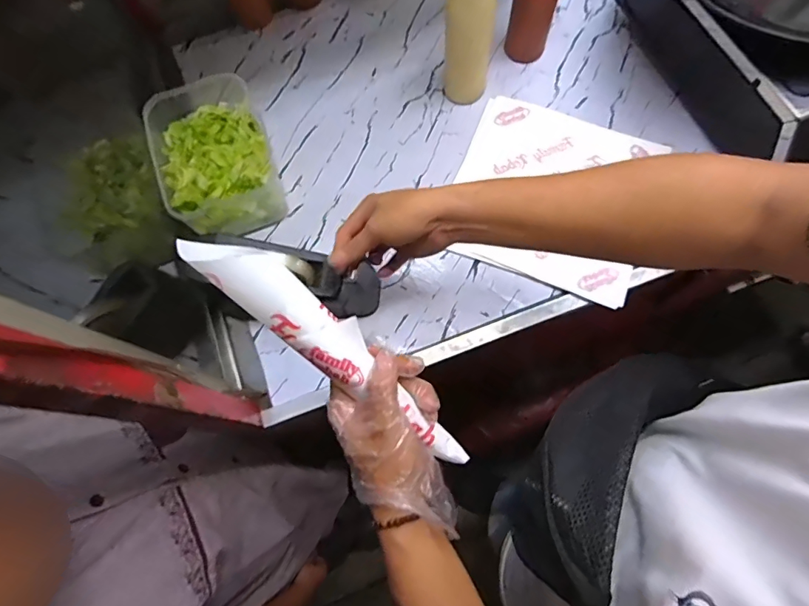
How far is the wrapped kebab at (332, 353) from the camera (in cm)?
35.7
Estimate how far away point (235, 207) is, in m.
0.568
